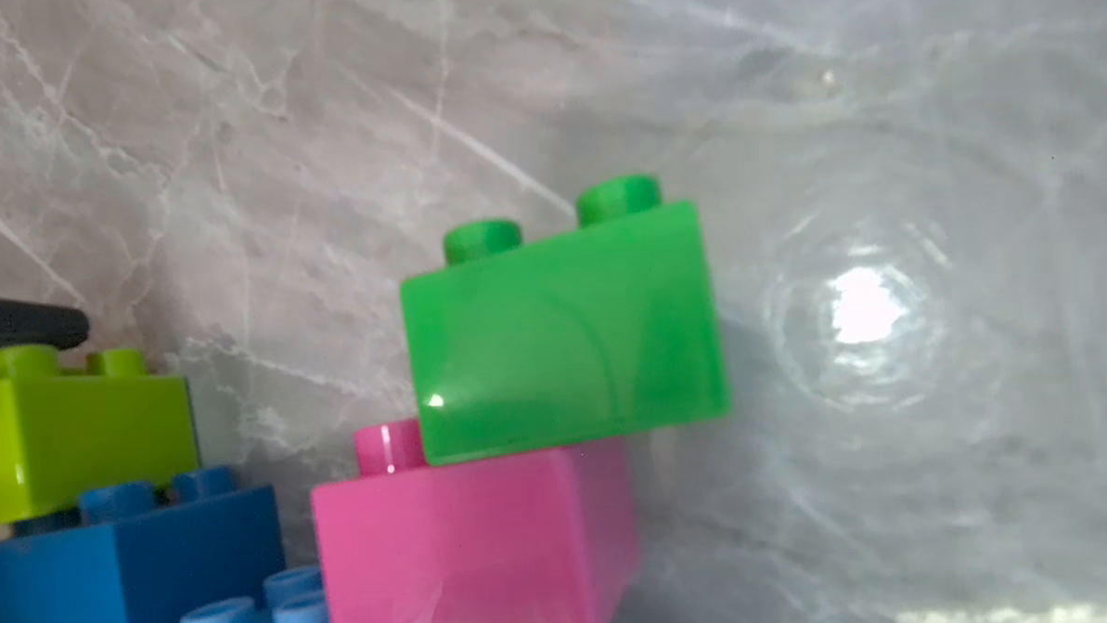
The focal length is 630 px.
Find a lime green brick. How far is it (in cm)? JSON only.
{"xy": [26, 431], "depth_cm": 9.1}
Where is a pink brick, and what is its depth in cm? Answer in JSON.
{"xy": [483, 555], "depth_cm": 6.6}
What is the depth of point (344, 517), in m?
0.071
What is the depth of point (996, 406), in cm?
7.7
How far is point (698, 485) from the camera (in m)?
0.089
